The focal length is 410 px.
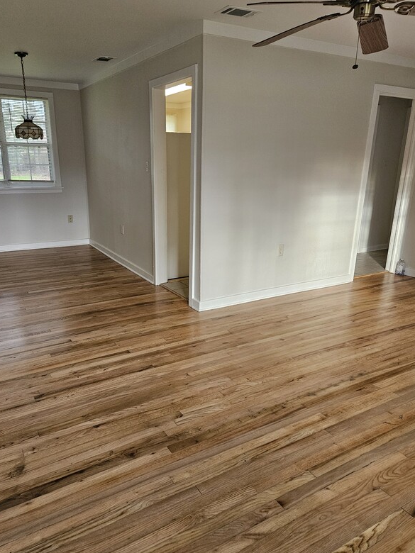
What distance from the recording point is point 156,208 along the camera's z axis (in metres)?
4.58

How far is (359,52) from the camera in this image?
4.26 m

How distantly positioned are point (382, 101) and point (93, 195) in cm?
468

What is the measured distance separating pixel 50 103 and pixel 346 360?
5812mm

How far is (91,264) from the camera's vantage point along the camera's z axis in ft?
18.7

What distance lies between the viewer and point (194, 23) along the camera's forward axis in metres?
3.43

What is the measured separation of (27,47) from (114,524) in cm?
449

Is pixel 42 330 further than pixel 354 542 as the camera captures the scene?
Yes

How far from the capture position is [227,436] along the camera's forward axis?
2190mm

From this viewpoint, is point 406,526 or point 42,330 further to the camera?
point 42,330

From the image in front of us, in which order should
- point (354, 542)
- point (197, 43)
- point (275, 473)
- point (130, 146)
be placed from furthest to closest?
point (130, 146), point (197, 43), point (275, 473), point (354, 542)

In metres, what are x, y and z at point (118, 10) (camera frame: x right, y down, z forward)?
(-0.68, -2.04, 3.13)

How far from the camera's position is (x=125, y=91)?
491 centimetres

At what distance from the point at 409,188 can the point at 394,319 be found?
7.34 feet

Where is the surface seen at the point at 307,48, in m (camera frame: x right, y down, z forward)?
(0.96, -2.19, 3.96)

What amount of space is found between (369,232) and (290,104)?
134 inches

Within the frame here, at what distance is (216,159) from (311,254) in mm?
1678

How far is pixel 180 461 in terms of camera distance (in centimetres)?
199

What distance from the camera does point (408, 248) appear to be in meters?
5.47

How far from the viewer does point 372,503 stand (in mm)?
1776

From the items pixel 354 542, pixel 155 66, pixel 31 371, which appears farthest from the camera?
pixel 155 66

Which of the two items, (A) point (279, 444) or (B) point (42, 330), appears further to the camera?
(B) point (42, 330)

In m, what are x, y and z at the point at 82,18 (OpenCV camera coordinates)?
(-1.02, -2.10, 3.31)
